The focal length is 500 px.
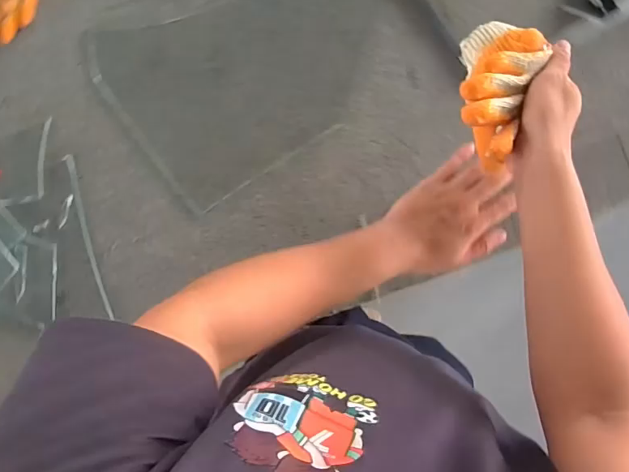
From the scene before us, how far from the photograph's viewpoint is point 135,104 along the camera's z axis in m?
0.553

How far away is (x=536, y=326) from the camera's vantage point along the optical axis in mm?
375

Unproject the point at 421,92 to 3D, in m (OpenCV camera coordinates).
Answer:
(0.124, -0.167, 0.558)

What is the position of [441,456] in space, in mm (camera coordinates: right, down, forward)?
(80, 138, 285)

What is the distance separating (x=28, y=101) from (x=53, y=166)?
3.69 inches

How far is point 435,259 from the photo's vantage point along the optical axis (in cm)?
50.5

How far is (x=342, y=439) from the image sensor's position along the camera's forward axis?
0.841ft

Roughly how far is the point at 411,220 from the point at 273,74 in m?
0.231

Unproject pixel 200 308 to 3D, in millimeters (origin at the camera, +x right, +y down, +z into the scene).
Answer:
(-87, 55, 373)

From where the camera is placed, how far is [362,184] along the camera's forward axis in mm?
573

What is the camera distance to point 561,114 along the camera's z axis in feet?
1.274

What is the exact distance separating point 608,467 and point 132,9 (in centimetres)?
65.9

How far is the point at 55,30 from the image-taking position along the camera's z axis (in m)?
0.531

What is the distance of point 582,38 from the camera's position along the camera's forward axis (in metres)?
0.543

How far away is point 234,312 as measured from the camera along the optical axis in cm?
38.4
